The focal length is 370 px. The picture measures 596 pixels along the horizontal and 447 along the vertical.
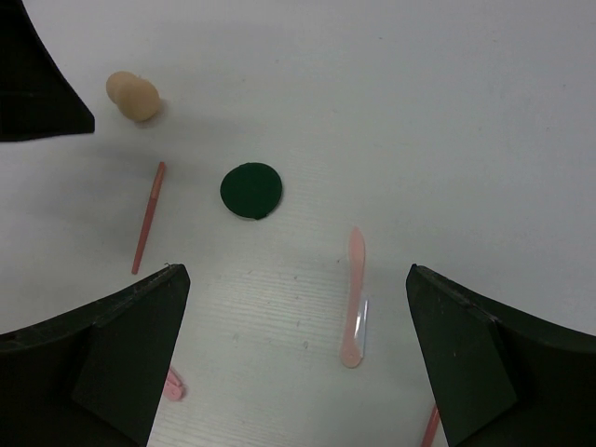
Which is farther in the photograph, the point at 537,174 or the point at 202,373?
the point at 537,174

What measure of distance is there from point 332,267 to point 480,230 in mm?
120

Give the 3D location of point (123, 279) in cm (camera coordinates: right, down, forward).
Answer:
(-14.0, 4.7, 29.8)

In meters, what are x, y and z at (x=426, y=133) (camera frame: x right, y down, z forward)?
(0.115, -0.077, 0.320)

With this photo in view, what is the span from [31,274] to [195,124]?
0.192 meters

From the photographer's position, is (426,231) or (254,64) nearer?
(426,231)

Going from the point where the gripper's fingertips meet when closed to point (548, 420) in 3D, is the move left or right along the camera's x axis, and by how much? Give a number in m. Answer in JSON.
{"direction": "right", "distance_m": 0.045}

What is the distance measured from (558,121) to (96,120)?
0.425 meters

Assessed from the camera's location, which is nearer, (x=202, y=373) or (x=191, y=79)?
(x=202, y=373)

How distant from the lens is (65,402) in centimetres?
7.3

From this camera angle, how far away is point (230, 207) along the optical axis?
0.305 meters

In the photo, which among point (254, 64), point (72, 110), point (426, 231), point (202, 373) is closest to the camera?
point (72, 110)

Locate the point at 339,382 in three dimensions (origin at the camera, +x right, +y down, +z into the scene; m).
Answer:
(0.031, 0.113, 0.257)

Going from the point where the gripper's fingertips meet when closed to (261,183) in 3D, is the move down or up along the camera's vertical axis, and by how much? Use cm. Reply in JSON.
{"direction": "up", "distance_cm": 5.3}

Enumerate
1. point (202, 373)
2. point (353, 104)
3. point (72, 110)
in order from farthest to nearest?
point (353, 104) > point (202, 373) > point (72, 110)

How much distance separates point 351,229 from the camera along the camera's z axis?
0.296 meters

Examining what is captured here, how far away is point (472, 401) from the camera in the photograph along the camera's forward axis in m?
0.092

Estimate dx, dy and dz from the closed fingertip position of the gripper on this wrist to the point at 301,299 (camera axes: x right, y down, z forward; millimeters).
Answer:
(5, 38, 131)

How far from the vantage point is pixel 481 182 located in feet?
0.983

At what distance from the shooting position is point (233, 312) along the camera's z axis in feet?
0.921

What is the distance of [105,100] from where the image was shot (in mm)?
367

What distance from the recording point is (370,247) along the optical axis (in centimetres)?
28.9

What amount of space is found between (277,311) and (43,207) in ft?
0.772

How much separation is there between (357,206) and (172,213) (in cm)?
15.7

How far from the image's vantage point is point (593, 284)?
26.4 cm

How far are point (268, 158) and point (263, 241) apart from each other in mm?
77

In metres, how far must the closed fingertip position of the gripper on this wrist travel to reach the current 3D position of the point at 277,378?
0.145
